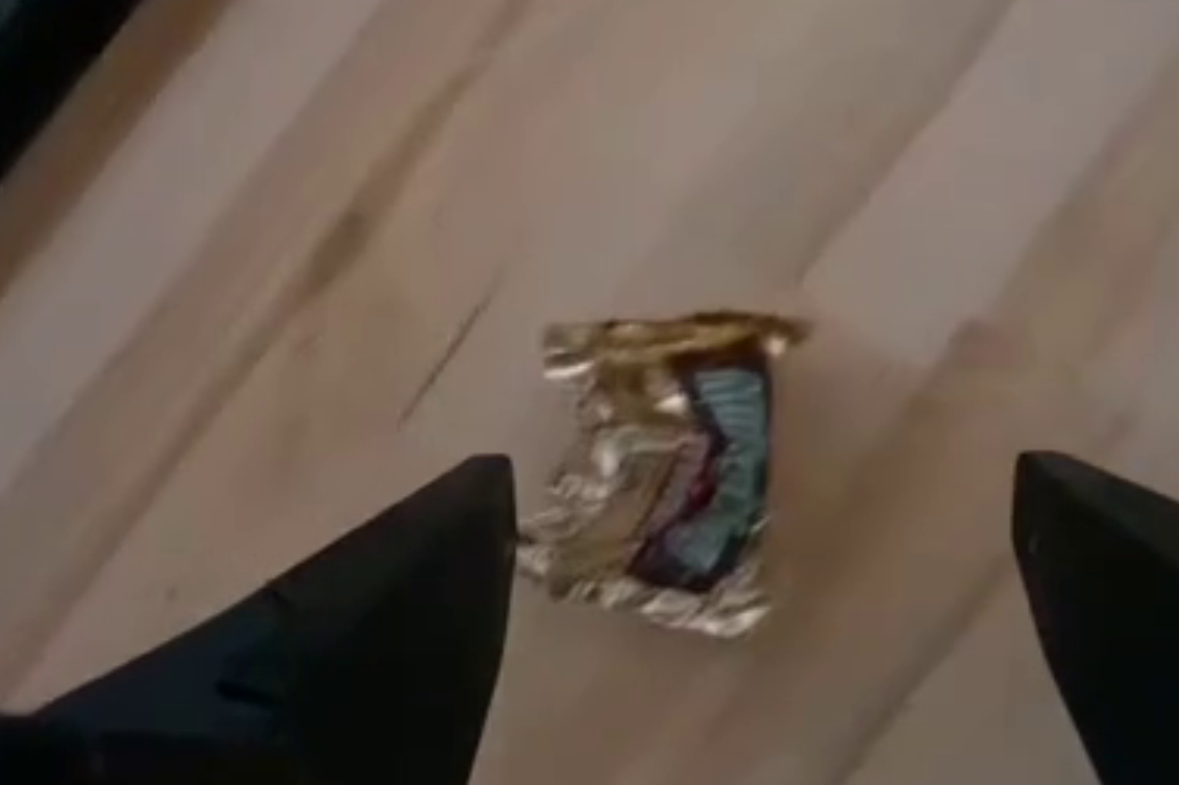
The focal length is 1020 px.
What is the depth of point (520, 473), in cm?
15.5
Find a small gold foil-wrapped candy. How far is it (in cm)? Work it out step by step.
Location: (642, 539)
Edge pixels: (638, 609), (677, 321)
Size in pixels = sqrt((677 - 638)^2 + (609 - 321)^2) = 291 px
Real size ≈ 3.9 cm
Depth = focal length * real size / size in pixels = 1020 * 3.9 / 291 = 13.7 cm
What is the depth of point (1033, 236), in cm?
14.6
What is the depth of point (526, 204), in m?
0.16
